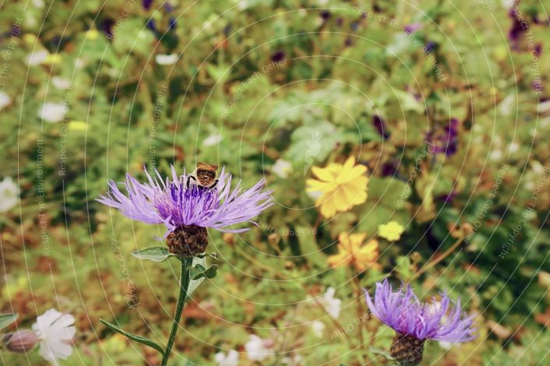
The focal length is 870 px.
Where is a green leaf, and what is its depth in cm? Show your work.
Location: (133, 336)
Endpoints: (100, 320), (163, 350)
Apparent size = sqrt((163 - 100)^2 + (350 - 320)^2) = 70 px
Real size: about 2.1 cm
Distance from the camera = focal length * real size / apparent size = 870 * 2.1 / 70 = 26.1 cm
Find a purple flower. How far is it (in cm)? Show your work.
Location: (188, 202)
Endpoints: (96, 198), (269, 205)
Apparent size = sqrt((269 - 96)^2 + (205 - 198)^2) = 173 px
Real size: about 5.5 cm
Distance from the camera = focal length * real size / apparent size = 870 * 5.5 / 173 = 27.7 cm
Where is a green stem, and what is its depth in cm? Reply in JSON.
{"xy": [165, 356], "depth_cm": 26.6}
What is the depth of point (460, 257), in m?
0.398
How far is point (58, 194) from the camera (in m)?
0.402
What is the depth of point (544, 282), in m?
0.399
